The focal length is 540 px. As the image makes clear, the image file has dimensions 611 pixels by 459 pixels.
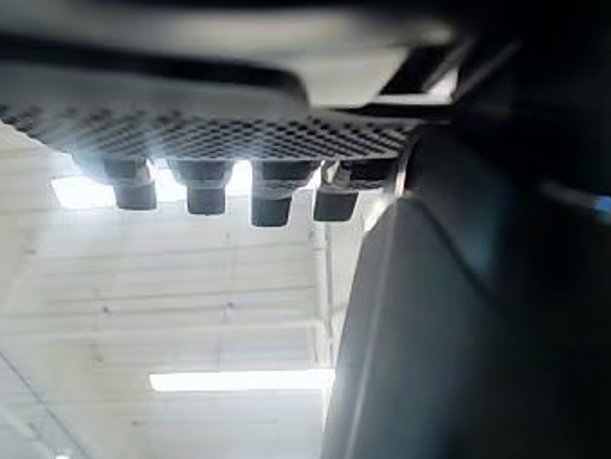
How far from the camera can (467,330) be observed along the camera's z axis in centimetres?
5.4

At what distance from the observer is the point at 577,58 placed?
53 mm

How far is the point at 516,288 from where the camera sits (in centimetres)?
5.2

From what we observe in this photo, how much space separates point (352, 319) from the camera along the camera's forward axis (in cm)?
7.0

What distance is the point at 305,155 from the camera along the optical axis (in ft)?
0.271

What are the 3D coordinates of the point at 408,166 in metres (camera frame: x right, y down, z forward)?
(0.013, -0.008, 0.072)

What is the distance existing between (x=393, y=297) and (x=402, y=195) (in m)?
0.015

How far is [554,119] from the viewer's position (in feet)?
0.176

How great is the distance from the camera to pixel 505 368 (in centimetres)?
5.2

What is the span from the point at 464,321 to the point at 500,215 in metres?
0.011

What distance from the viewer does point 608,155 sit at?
5.2cm

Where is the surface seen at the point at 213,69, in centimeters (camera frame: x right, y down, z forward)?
(-1.0, -1.7, 5.6)

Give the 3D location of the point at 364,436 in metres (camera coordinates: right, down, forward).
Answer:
(0.007, 0.023, 0.060)

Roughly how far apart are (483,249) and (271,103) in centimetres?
2.8

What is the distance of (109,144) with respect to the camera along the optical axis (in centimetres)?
7.7

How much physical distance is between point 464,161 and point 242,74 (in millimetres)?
25
